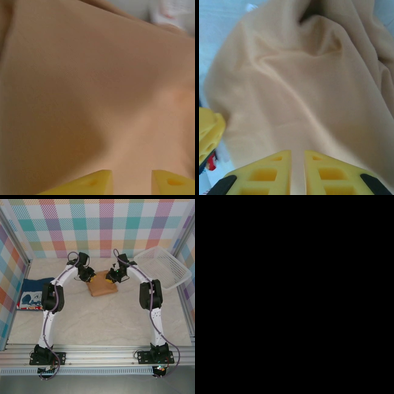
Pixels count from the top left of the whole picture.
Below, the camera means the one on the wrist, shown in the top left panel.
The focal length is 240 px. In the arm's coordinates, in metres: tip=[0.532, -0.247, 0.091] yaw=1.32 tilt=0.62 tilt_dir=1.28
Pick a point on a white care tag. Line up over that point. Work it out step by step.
White care tag: pixel (169, 0)
Where the gripper would land: (87, 133)
Offset right in the picture ≈ 0.069 m
Offset up in the picture ≈ 0.057 m
Picture right, in the arm's axes = (cos(yaw), sin(yaw)) = (cos(1.32), sin(1.32)) = (0.248, 0.969)
Picture up, in the arm's axes = (-sin(yaw), cos(yaw)) = (-0.969, 0.248)
Move = offset right · picture right + offset up · picture up = 0.069 · (0.248, 0.969) + 0.057 · (-0.969, 0.248) = (-0.038, 0.081) m
New position = tip + move = (0.532, -0.247) + (-0.038, 0.081) = (0.494, -0.166) m
Length of the move = √((-0.038)² + 0.081²) = 0.089 m
Lined up to begin with (within 0.02 m)? 0.089 ≥ 0.02, so no
